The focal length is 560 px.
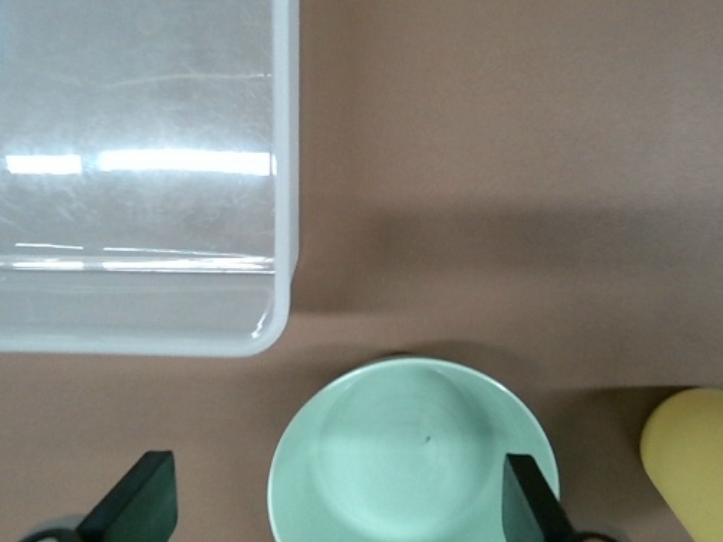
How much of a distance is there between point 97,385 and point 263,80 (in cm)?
16.2

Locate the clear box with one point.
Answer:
[274,140]

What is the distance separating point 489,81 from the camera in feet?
0.811

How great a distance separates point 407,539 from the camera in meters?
0.271

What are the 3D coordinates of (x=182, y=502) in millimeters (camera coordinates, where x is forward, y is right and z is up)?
(274, -88, -114)

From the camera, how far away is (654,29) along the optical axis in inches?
9.59

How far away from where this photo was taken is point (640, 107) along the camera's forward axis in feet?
0.814

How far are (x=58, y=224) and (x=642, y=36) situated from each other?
27.6cm

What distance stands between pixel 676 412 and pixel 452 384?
10.1 centimetres

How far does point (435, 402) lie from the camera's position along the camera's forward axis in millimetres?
265

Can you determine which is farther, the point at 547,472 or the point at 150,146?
the point at 150,146

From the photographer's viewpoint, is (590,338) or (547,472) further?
(590,338)

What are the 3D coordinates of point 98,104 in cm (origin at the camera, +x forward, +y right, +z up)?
(25.0, -11.6, 7.4)

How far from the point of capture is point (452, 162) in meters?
0.252

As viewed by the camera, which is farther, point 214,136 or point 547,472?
point 214,136

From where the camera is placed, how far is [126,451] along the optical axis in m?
0.270

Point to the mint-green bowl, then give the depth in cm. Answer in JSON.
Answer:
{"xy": [406, 480], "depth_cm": 27.1}

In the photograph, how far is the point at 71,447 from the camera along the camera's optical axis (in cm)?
27.0

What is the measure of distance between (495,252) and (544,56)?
3.52 inches
